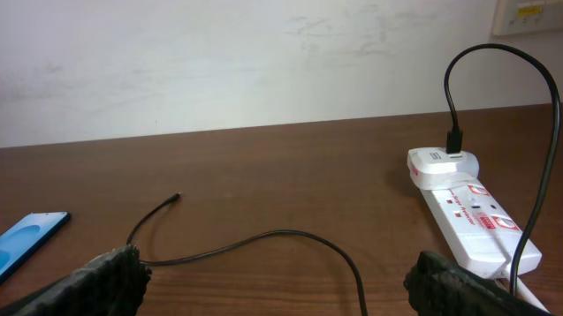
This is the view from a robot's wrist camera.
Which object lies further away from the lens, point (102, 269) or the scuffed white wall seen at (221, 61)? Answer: The scuffed white wall seen at (221, 61)
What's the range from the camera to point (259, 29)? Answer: Approximately 53.9 centimetres
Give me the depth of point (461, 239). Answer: Approximately 27.4 centimetres
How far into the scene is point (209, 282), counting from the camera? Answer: Approximately 29.4 centimetres
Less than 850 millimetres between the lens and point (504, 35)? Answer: Yes
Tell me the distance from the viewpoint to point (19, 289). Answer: Approximately 31.6 centimetres
